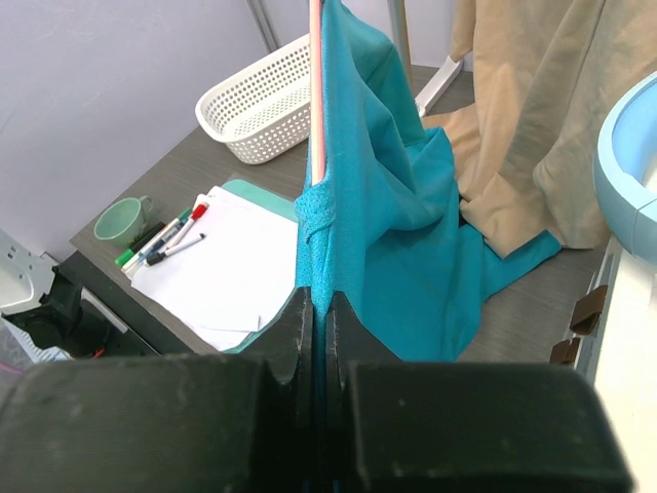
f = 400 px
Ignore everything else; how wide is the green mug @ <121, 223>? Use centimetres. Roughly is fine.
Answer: 11 centimetres.
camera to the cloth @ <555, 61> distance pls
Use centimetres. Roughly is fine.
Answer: 34 centimetres.
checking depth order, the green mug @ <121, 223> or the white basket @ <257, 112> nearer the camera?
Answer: The green mug.
